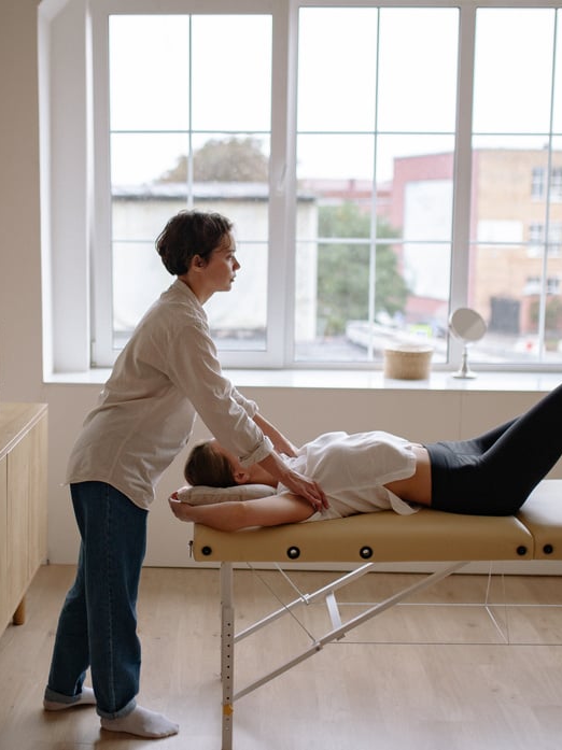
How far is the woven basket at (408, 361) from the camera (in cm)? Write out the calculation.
Endpoints: (383, 363), (431, 363)
True size ≈ 19.2 cm
Size in pixels = 431 - 383 = 48 px
Focal length ≈ 990 px
Depth = focal length · true size / size in pixels = 990 · 19.2 / 48 = 396.0 cm
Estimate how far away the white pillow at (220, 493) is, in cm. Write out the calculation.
Endpoints: (177, 496), (277, 493)
True size ≈ 26.3 cm
Size in pixels = √((277 - 177)² + (496 - 493)²) = 100 px
Depth = focal length · true size / size in pixels = 990 · 26.3 / 100 = 260.4 cm
